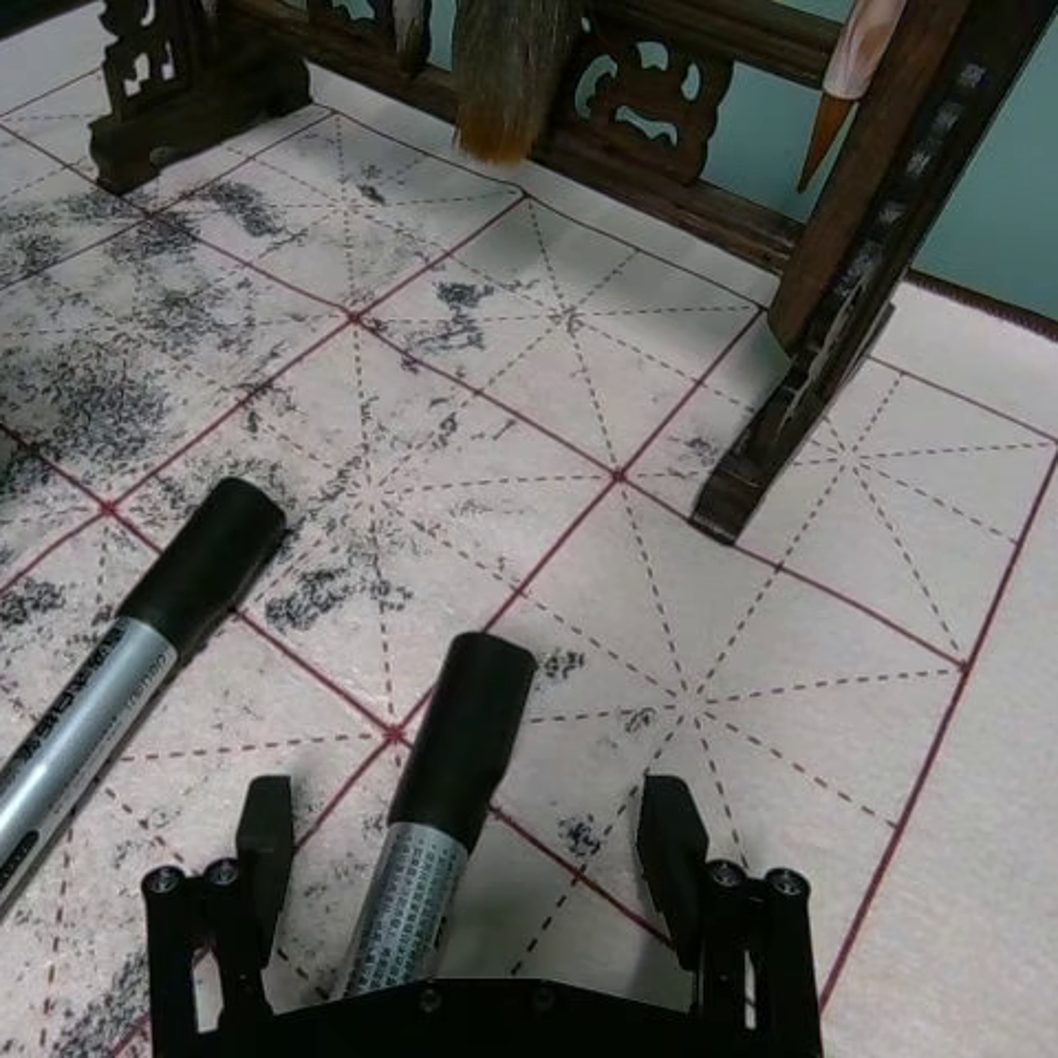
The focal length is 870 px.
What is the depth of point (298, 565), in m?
0.225
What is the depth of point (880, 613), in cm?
22.1
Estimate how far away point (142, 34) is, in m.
0.300
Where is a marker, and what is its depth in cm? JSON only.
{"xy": [203, 571], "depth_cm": 20.5}
